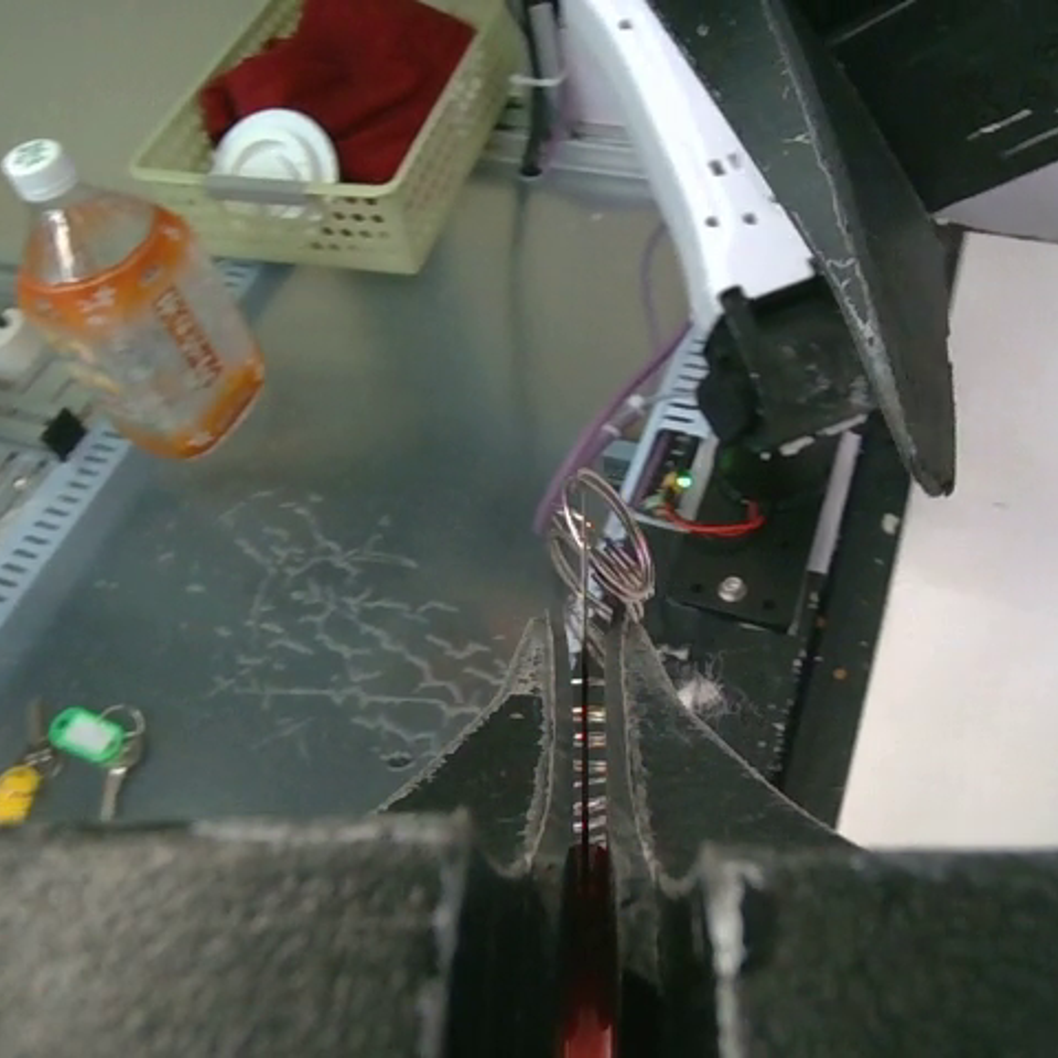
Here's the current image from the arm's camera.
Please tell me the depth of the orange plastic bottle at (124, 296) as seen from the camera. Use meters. 0.515m
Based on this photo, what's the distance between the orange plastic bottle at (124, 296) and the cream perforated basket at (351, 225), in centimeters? 19.3cm
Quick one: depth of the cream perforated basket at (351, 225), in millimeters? 666mm
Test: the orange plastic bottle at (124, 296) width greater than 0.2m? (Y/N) N
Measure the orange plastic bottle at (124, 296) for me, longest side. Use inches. 7.7in
